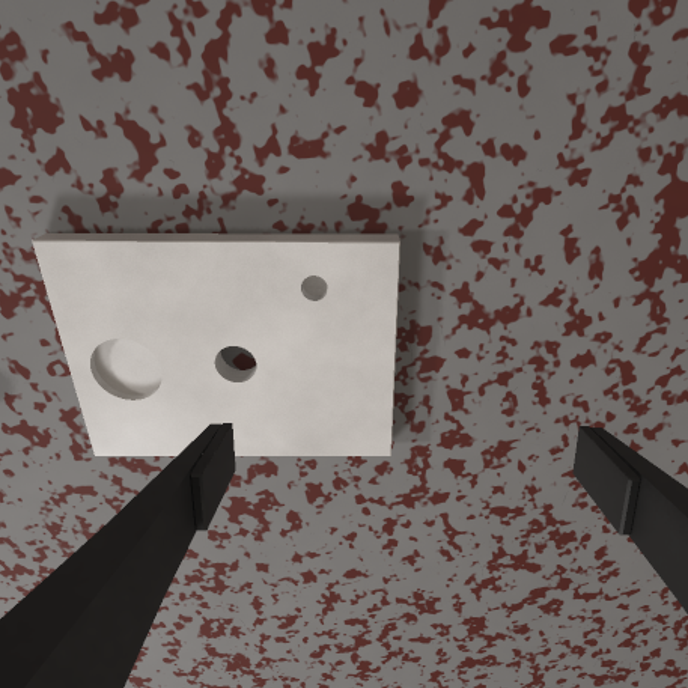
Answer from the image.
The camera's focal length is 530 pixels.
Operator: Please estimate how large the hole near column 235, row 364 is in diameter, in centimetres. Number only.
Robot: 2.3
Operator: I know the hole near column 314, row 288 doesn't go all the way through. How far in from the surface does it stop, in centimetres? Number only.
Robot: 0.7
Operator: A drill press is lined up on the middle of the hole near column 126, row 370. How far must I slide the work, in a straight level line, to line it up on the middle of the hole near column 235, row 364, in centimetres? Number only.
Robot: 6.0
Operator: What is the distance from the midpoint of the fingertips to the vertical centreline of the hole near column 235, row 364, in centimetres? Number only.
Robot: 9.8
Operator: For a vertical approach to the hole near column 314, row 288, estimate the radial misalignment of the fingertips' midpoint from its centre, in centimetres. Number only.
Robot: 3.7
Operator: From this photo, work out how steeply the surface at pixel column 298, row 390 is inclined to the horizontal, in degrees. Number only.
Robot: 0
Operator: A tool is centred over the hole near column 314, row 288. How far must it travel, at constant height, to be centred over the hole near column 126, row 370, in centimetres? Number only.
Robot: 11.5
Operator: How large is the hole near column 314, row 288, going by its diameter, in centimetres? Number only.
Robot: 1.4
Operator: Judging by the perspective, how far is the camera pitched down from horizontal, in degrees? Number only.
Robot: 64
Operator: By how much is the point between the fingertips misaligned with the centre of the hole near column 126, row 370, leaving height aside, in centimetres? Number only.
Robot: 15.2
